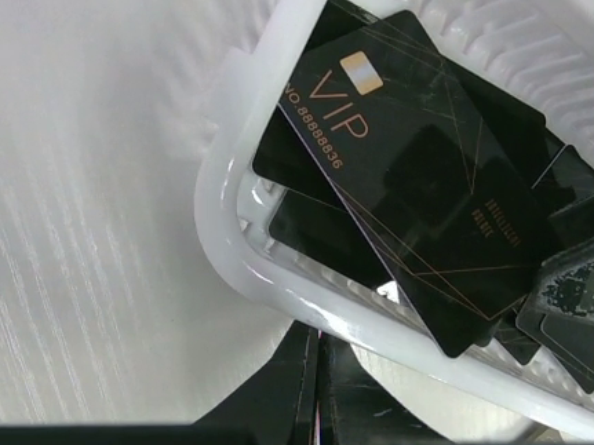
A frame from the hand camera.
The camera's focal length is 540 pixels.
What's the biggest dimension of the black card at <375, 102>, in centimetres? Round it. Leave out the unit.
8

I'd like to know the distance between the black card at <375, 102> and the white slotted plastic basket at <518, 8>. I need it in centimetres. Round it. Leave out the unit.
5

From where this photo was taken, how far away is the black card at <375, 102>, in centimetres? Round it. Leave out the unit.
14

